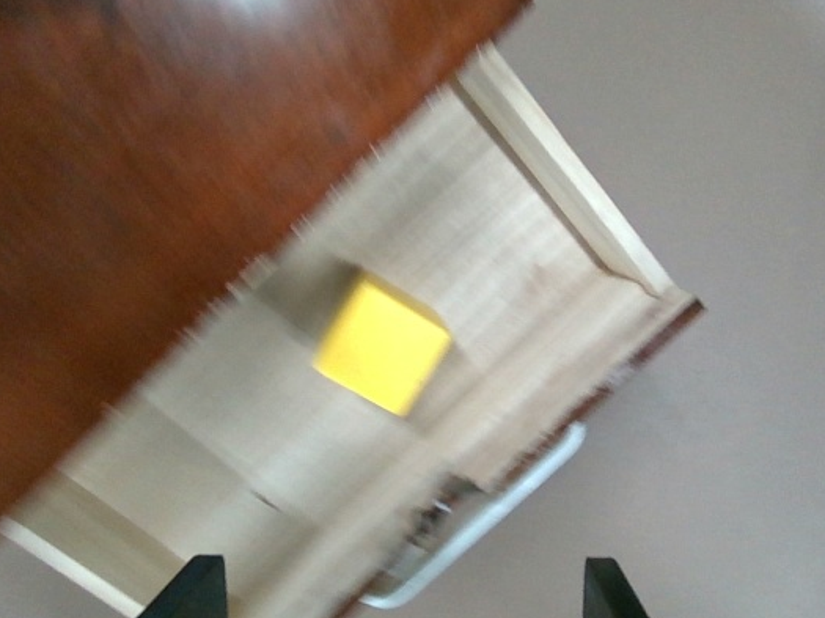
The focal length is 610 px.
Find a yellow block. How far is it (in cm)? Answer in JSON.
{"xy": [384, 345], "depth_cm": 32.1}
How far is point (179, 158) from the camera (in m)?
0.223
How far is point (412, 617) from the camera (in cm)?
52.8
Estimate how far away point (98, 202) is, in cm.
22.4
